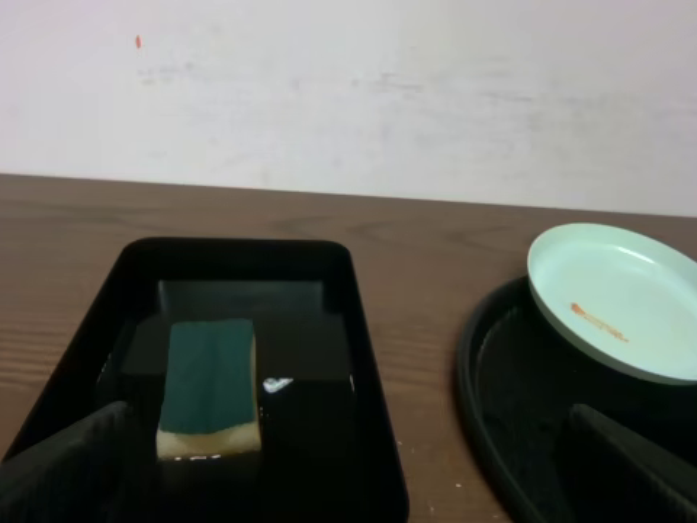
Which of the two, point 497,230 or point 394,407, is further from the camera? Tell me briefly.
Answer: Point 497,230 is the more distant one.
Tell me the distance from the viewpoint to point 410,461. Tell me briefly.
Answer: About 0.282 m from the camera.
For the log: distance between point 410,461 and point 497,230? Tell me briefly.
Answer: The distance is about 0.354 m.
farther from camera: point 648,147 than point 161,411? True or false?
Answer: true
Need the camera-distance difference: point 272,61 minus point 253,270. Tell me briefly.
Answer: By about 0.100 m.
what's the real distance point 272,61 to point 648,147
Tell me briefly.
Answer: ~0.478 m
